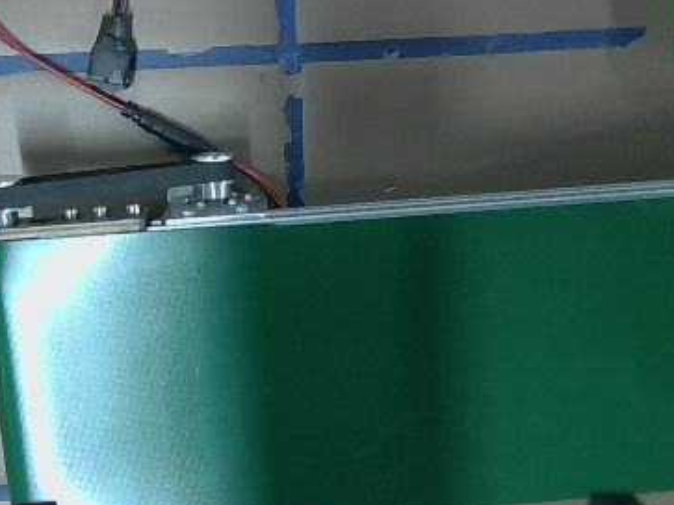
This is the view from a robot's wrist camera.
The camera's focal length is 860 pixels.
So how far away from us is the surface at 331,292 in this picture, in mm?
399
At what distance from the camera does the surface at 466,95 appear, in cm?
45.7
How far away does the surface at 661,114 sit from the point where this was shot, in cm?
47.3
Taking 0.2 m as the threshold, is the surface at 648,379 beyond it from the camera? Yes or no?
yes
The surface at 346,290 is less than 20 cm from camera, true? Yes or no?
no
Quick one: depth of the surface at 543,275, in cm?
41.0
